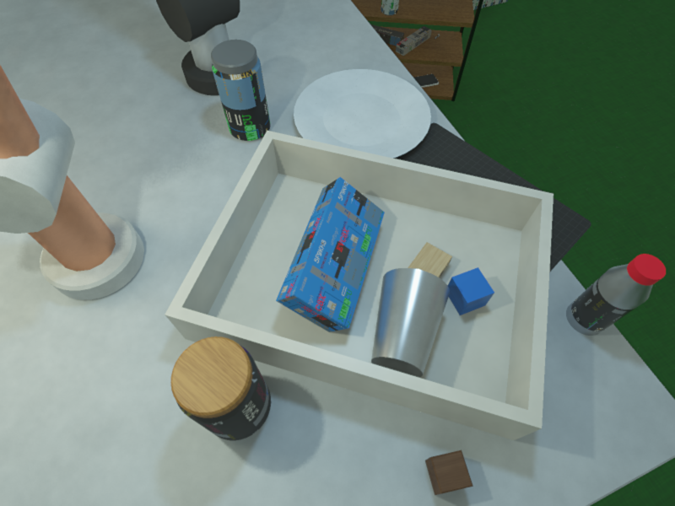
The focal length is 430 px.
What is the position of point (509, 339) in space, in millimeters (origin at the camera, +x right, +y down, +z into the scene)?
(212, 107, 528)

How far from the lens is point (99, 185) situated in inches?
26.00

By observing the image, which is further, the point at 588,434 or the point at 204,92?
the point at 204,92

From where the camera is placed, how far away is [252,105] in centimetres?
65.0

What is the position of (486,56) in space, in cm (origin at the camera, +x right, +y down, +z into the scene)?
(73.0, -96.6, 209.6)

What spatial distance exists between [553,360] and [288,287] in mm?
332

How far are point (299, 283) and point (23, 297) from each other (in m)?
0.379

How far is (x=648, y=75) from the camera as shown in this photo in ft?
6.634

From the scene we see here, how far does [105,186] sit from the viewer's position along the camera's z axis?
2.161 ft

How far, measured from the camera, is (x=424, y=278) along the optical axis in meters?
0.482

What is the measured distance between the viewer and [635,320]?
1370 millimetres

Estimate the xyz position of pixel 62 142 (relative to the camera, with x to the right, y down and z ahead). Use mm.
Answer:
(-284, -114, 441)

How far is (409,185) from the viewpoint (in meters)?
0.604

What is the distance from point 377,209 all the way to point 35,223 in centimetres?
39.1

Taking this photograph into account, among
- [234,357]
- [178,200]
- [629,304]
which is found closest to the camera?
[234,357]

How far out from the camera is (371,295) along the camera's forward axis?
559 mm

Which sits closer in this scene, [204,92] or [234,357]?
[234,357]

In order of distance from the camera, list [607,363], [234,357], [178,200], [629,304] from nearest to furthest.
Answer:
[234,357], [629,304], [607,363], [178,200]

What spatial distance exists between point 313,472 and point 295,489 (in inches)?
0.94

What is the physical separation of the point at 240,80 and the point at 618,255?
1454 millimetres

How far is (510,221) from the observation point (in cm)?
60.4

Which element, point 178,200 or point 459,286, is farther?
point 178,200

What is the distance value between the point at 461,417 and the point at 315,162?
1.268ft
